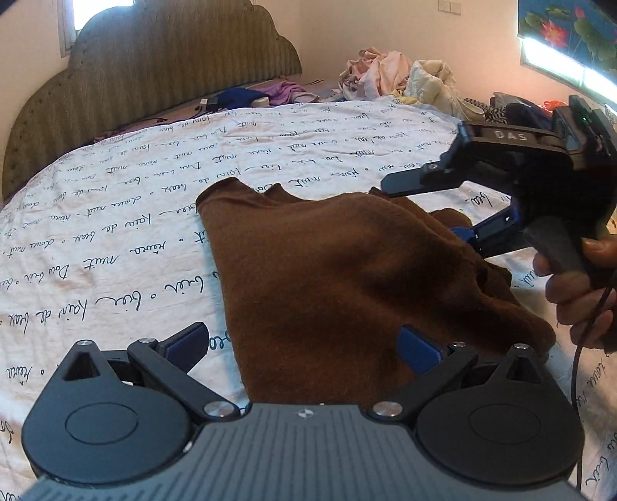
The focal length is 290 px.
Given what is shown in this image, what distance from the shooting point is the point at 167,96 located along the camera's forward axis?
1.032 meters

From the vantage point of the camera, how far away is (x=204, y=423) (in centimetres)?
5.4

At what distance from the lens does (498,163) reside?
0.396 ft

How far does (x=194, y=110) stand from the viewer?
0.984 meters

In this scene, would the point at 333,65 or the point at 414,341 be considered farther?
the point at 333,65

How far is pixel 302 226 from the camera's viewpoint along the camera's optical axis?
0.706 feet

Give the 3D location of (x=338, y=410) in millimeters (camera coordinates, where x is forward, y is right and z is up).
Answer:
(60, 8, -36)

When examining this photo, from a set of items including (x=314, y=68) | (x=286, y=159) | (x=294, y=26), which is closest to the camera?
(x=286, y=159)

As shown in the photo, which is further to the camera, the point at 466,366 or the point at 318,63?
the point at 318,63

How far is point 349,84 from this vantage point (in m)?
1.005

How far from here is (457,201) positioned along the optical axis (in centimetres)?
32.7

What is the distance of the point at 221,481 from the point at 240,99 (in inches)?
44.23

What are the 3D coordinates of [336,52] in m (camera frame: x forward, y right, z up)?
(1.783, 0.249, 1.574)

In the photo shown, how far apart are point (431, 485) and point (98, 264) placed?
0.317 metres

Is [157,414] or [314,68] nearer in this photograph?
[157,414]

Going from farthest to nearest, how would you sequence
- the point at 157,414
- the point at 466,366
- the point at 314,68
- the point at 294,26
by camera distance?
the point at 314,68 → the point at 294,26 → the point at 466,366 → the point at 157,414

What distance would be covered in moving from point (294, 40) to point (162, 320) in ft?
7.728

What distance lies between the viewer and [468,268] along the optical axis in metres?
0.158

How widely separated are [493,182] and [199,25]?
1.510m

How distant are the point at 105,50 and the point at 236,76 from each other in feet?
2.719

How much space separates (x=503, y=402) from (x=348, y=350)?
0.096 m

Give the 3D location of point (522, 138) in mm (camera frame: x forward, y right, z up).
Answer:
(107, 113, 62)

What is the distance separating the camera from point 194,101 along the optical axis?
1.168 m
